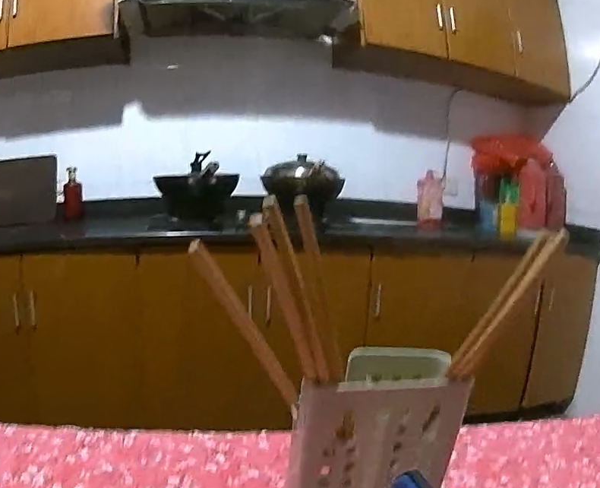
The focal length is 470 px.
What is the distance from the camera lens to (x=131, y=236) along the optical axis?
4.508 ft

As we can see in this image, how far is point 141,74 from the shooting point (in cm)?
186.3

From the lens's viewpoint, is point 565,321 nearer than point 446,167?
Yes

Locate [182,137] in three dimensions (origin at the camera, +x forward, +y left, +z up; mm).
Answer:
(1927, 476, 466)

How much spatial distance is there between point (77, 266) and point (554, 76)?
2.223 meters

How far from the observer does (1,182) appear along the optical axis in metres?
1.696

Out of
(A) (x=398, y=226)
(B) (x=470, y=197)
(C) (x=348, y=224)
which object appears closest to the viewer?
(C) (x=348, y=224)

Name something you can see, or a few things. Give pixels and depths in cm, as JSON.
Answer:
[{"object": "pale perforated utensil holder", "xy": [375, 451], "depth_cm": 31.8}, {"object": "dark kitchen counter", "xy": [121, 231], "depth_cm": 143.3}]

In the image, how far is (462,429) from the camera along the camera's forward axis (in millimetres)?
533

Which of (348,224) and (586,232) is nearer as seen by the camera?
(348,224)

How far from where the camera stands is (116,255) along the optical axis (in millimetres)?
1362

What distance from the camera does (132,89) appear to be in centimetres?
185.9

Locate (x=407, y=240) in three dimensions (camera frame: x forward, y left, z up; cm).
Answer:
(159.3, -37.1, 2.2)

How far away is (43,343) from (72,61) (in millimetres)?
1165

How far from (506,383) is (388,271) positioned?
2.482 feet

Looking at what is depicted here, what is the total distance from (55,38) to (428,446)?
171.1cm

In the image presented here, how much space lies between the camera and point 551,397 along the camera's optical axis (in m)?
1.862

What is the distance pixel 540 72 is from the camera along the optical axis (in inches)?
75.40
